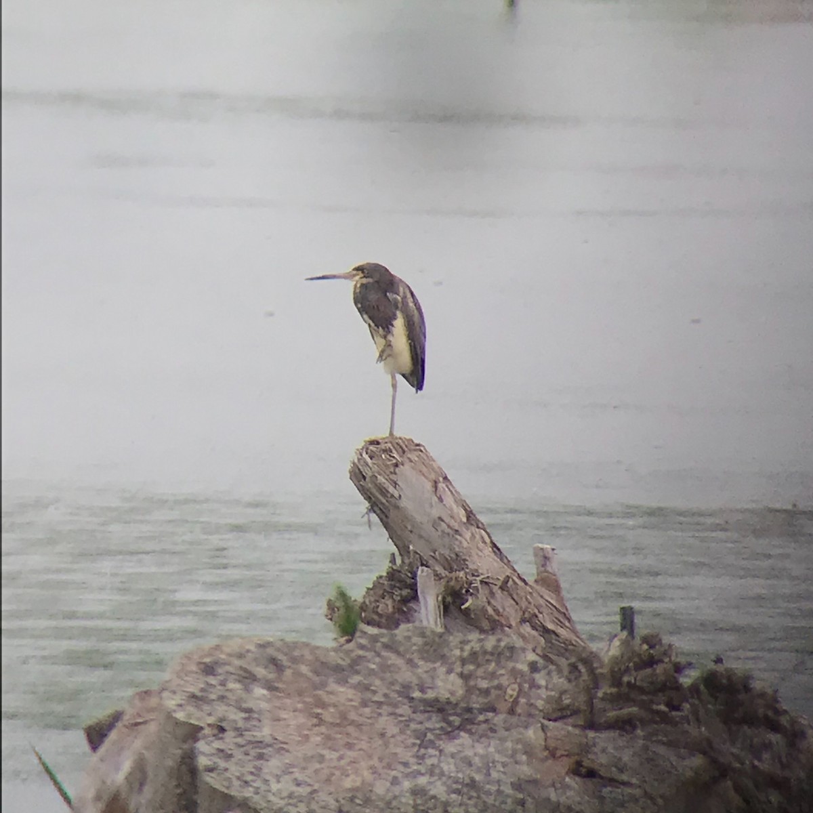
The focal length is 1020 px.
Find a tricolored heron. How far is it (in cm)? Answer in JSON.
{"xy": [390, 322], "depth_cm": 211.6}
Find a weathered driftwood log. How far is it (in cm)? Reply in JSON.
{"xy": [459, 547], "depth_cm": 198.1}
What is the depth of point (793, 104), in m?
2.041
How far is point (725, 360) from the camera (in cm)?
209.5
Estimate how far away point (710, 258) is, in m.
2.100
